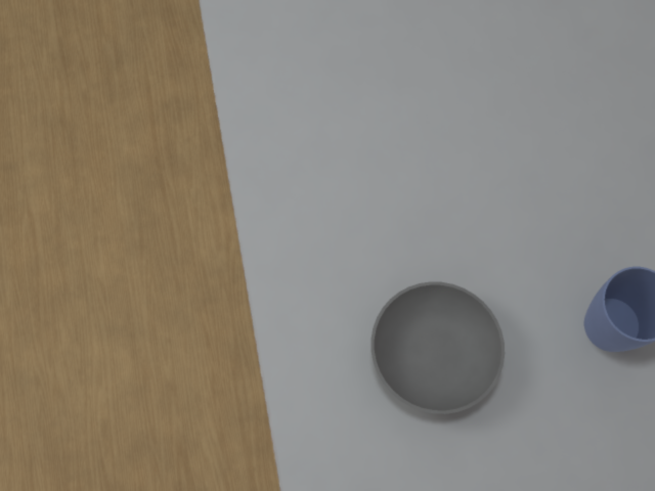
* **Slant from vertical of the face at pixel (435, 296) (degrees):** 36 deg
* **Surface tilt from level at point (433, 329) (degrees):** 0 deg
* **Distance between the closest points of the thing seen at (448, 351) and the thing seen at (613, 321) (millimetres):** 81 millimeters
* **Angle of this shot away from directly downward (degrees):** 19 deg
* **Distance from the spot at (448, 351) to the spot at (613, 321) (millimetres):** 159 millimeters
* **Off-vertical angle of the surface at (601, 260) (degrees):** 90 deg
